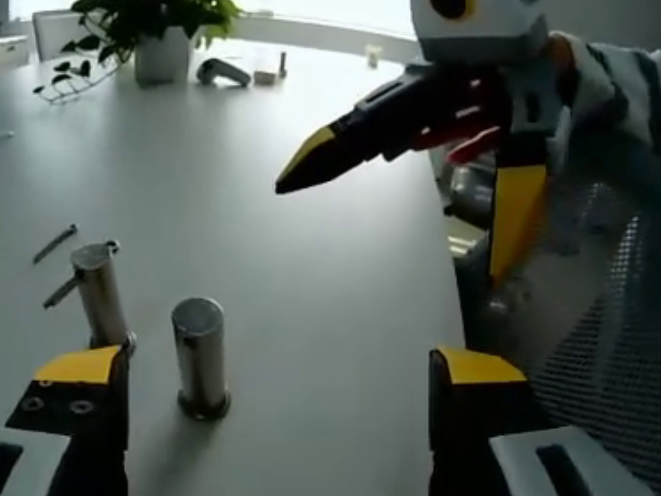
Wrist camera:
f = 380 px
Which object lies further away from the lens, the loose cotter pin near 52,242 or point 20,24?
Point 20,24.
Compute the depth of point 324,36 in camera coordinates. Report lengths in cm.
210.6 cm.
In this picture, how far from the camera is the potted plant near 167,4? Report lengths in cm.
57.4 cm.
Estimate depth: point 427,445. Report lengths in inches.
6.8 in.
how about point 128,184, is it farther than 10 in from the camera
Yes.
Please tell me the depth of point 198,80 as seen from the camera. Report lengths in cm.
74.5 cm.
